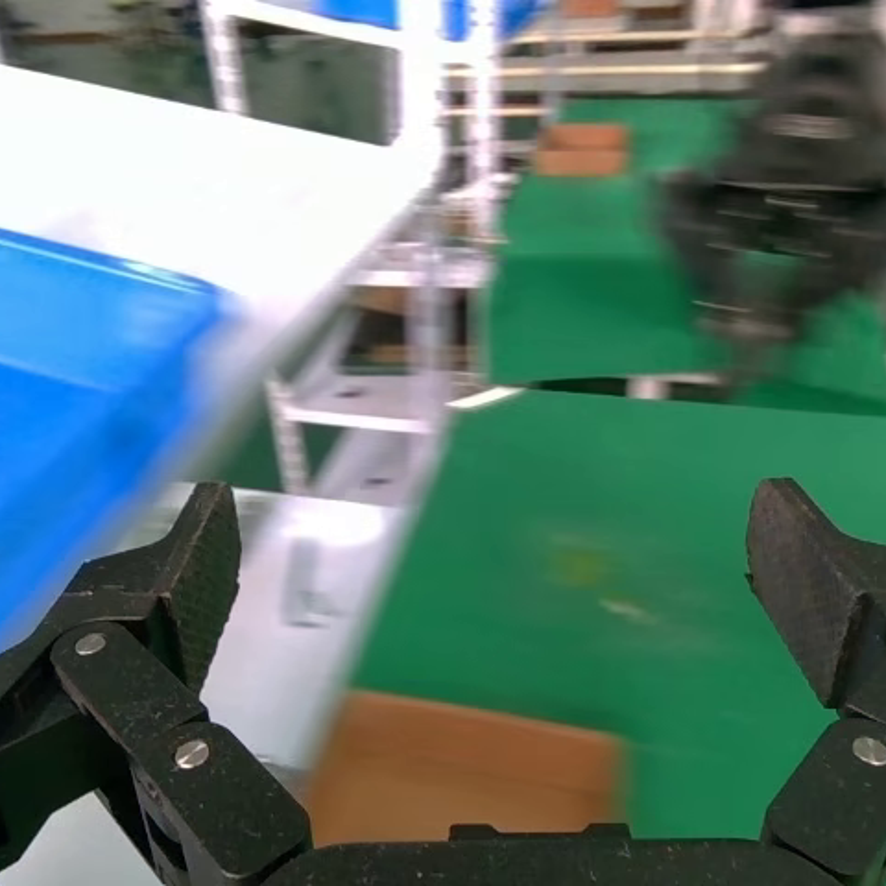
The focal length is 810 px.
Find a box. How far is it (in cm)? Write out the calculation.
Pixel: (431, 765)
Opposite edges: (318, 769), (620, 755)
Size in pixels = √((620 - 318)² + (769 - 755)²) = 302 px
Actual size ≈ 19.7 cm
Depth = focal length × actual size / size in pixels = 810 × 19.7 / 302 = 52.8 cm
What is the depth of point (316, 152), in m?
0.685
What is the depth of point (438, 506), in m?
0.772
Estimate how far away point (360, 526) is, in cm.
94.8
